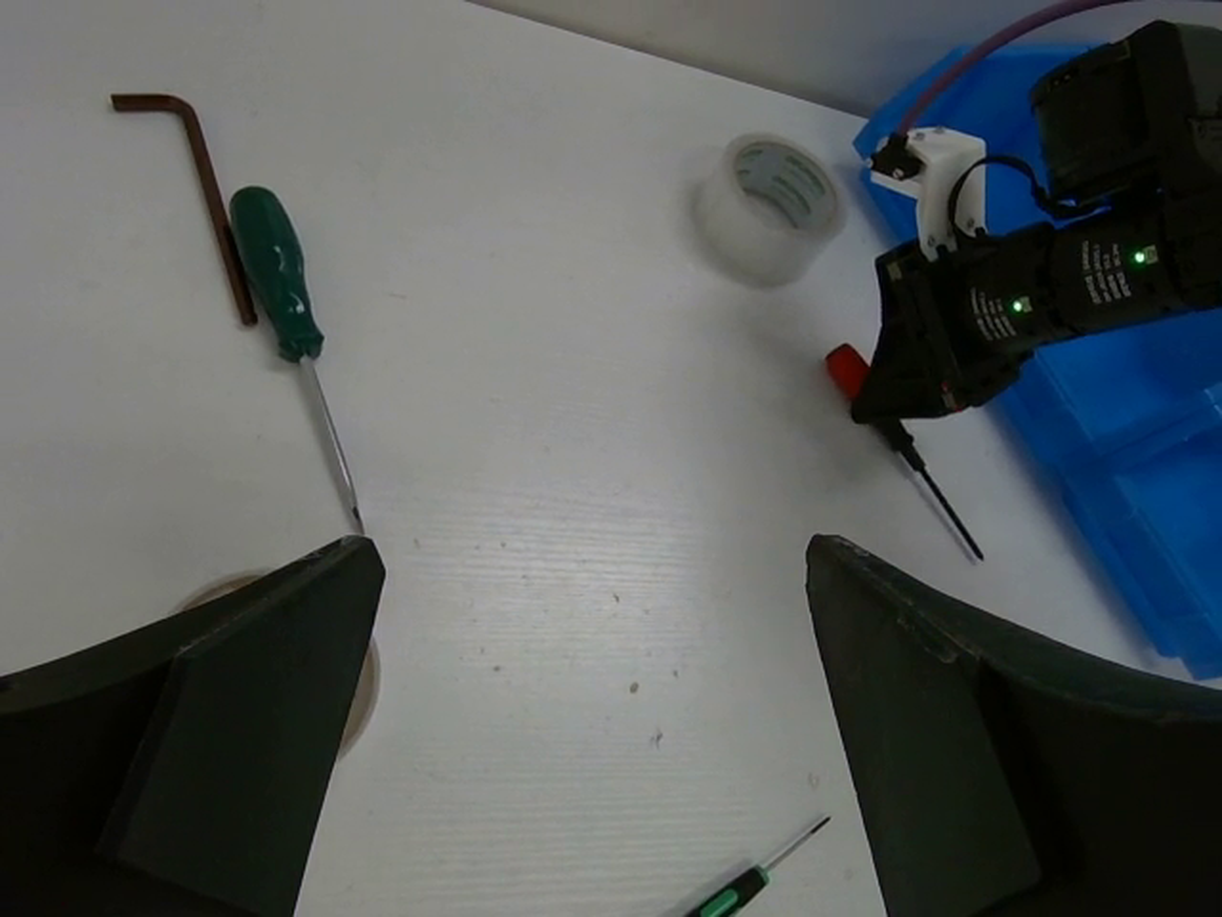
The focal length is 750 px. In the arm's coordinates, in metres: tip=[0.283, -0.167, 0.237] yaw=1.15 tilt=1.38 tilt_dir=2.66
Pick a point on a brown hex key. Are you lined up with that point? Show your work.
Brown hex key: pixel (134, 100)
Spot straight below the gripper: (442, 724)
Error right in the picture ≈ -0.206 m
Error up in the picture ≈ 0.318 m
Picture right, in the arm's axes = (cos(yaw), sin(yaw)) = (cos(1.15), sin(1.15)) = (0.408, 0.913)
Picture up, in the arm's axes = (-sin(yaw), cos(yaw)) = (-0.913, 0.408)
Move = error right × picture right + error up × picture up = -0.206 × (0.408, 0.913) + 0.318 × (-0.913, 0.408) = (-0.374, -0.058) m
Target = tip + move = (0.283, -0.167) + (-0.374, -0.058) = (-0.091, -0.225) m
Length of the move = √((-0.374)² + (-0.058)²) = 0.378 m
Lined up (within 0.02 m)? 0.378 ≥ 0.02, so no
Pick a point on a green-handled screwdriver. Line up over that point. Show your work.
Green-handled screwdriver: pixel (264, 237)
Spot straight below the gripper: (442, 724)
Error right in the picture ≈ -0.119 m
Error up in the picture ≈ 0.226 m
Picture right, in the arm's axes = (cos(yaw), sin(yaw)) = (cos(1.15), sin(1.15)) = (0.408, 0.913)
Picture up, in the arm's axes = (-sin(yaw), cos(yaw)) = (-0.913, 0.408)
Move = error right × picture right + error up × picture up = -0.119 × (0.408, 0.913) + 0.226 × (-0.913, 0.408) = (-0.255, -0.016) m
Target = tip + move = (0.283, -0.167) + (-0.255, -0.016) = (0.028, -0.183) m
Length of the move = √((-0.255)² + (-0.016)²) = 0.256 m
Lined up before the move (within 0.02 m)? 0.256 ≥ 0.02, so no
